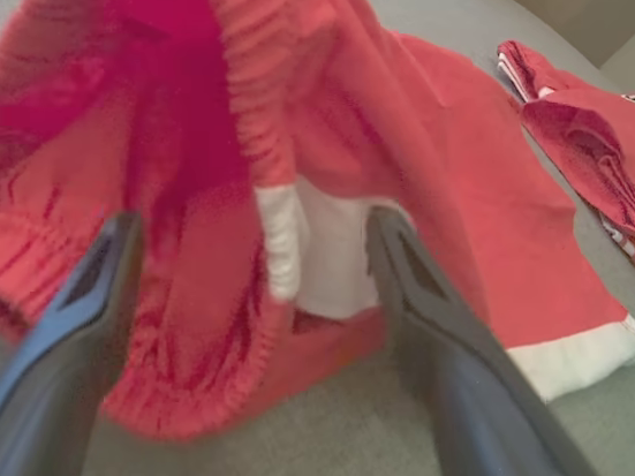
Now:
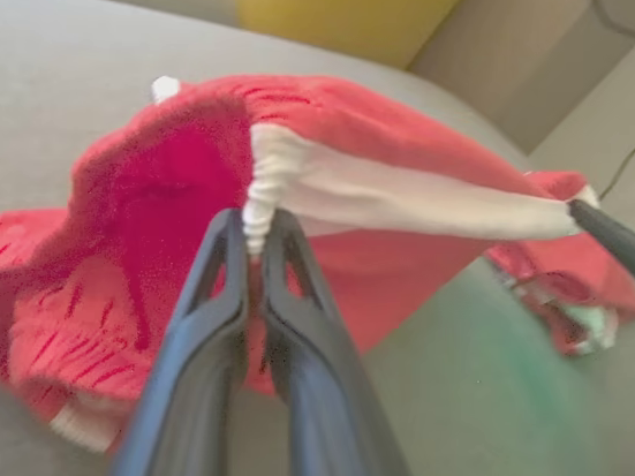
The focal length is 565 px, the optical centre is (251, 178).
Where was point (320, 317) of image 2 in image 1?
on the gripper
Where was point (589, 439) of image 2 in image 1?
out of view
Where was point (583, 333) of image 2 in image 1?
out of view
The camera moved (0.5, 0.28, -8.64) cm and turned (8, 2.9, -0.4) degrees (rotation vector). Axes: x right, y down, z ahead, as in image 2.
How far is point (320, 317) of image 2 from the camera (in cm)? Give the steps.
Match in image 1: it moves with the camera, so can't triangulate
Depth ≈ 8.0 cm
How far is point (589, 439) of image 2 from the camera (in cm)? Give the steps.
Match in image 1: out of view, so can't triangulate
Depth ≈ 35.5 cm
